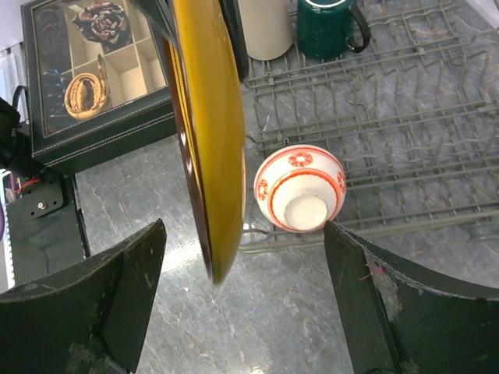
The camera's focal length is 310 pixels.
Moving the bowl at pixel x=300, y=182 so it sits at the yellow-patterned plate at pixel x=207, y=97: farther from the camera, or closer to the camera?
Closer.

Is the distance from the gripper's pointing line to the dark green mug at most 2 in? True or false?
False.

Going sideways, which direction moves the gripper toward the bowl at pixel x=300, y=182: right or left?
Right.

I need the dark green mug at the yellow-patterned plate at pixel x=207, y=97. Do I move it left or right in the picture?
Left.

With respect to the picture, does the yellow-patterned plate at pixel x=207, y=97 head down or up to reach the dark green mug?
Up.

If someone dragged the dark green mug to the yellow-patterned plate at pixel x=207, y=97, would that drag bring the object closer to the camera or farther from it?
Closer.

